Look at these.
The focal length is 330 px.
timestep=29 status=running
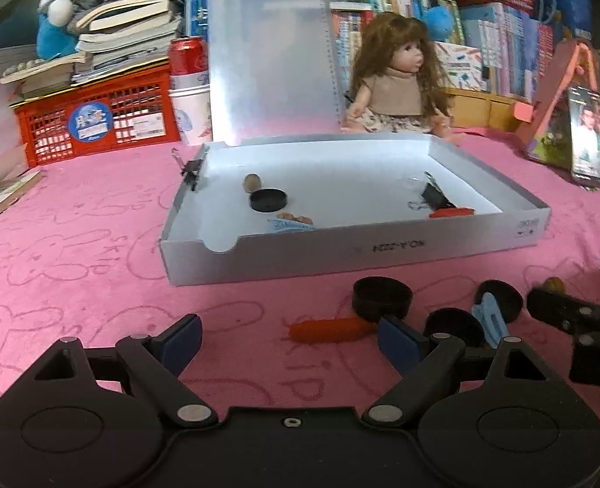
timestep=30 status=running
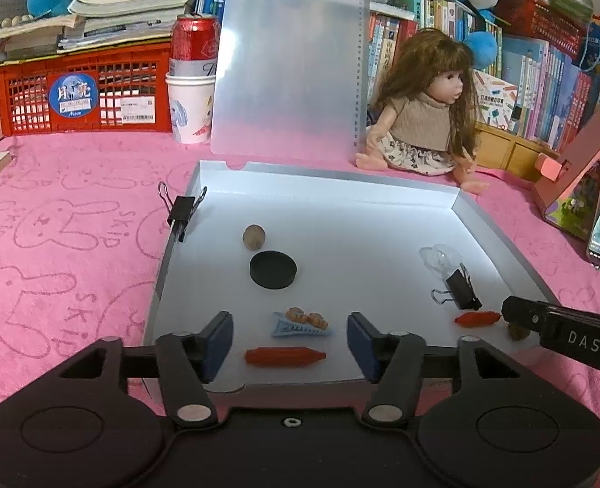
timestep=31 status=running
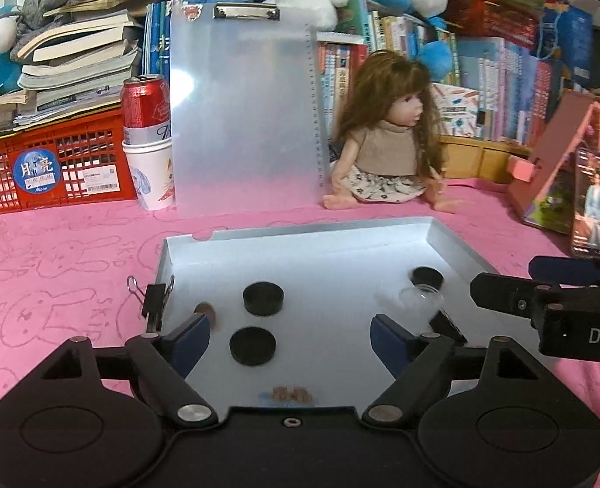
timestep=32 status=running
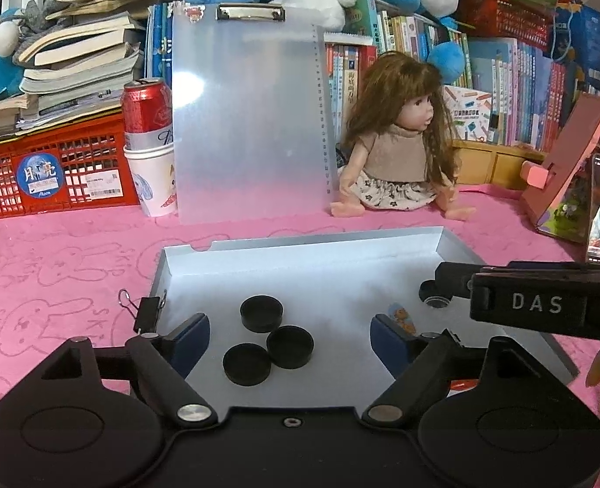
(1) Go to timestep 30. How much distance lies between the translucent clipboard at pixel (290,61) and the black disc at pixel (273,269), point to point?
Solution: Close to 13.2 inches.
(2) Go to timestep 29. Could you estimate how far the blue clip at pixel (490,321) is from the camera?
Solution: About 6.1 inches.
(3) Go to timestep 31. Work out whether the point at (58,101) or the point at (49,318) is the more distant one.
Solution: The more distant is the point at (58,101).
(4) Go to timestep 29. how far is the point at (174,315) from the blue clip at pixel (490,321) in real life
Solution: The distance is about 7.1 inches.
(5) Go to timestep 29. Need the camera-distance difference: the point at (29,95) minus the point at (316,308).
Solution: It's 10.5 inches deeper.
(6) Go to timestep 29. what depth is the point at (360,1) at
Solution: Roughly 20.8 inches.
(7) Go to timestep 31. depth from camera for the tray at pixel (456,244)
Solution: I'd say 13.1 inches.
